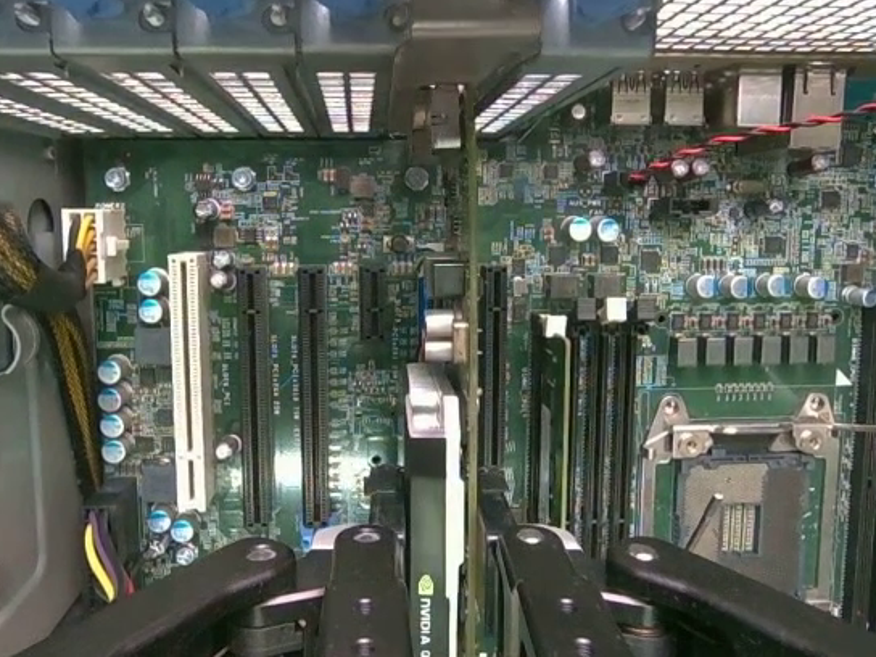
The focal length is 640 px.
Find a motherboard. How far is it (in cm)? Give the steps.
Pixel: (672, 319)
Edge pixels: (96, 323), (860, 357)
Size in pixels = √((860 - 96)² + (357 - 323)²) = 765 px
Physical size ≈ 27.6 cm
Depth = focal length · physical size / size in pixels = 640 · 27.6 / 765 = 23.1 cm
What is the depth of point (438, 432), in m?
0.135
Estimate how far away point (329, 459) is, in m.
0.224
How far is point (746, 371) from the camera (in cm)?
23.0
